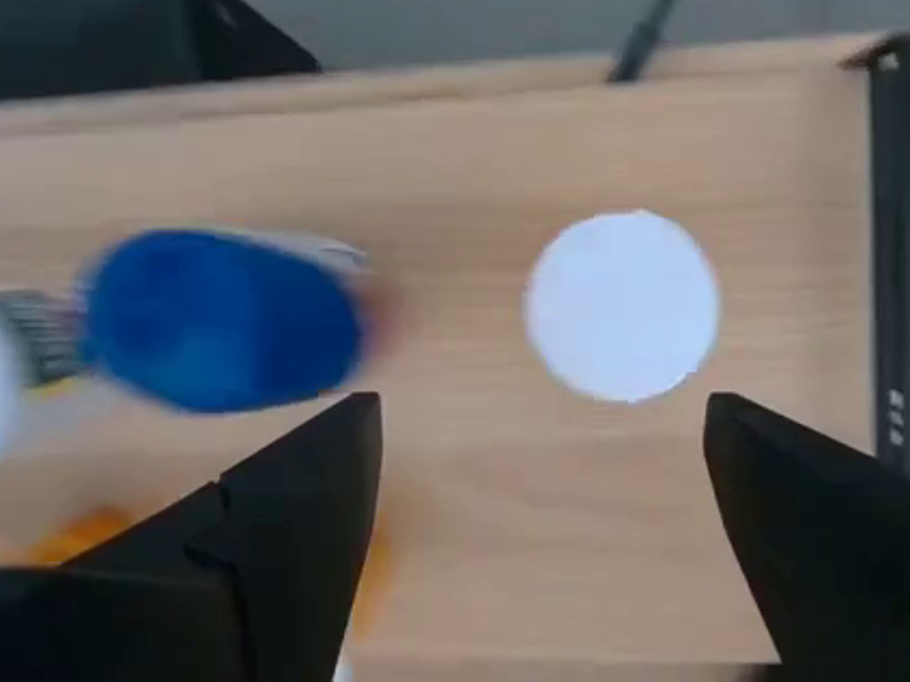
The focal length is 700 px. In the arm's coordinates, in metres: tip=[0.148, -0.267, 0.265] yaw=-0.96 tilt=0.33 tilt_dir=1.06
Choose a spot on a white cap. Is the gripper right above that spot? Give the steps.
White cap: at (622, 297)
Where the gripper would land: (565, 360)
Gap right in the image ≈ 0.014 m
Gap up in the image ≈ 0.016 m
Image right, in the arm's axes = (cos(yaw), sin(yaw)) = (cos(-0.96), sin(-0.96)) = (0.574, -0.819)
Image up, in the arm's axes = (-sin(yaw), cos(yaw)) = (0.819, 0.574)
Move = gap right · image right + gap up · image up = 0.014 · (0.574, -0.819) + 0.016 · (0.819, 0.574) = (0.021, -0.002) m
Goal = tip + move = (0.148, -0.267) + (0.021, -0.002) = (0.169, -0.269) m
Distance to move = √(0.021² + (-0.002)²) = 0.021 m
Lined up (within 0.02 m)? 0.021 ≥ 0.02, so no
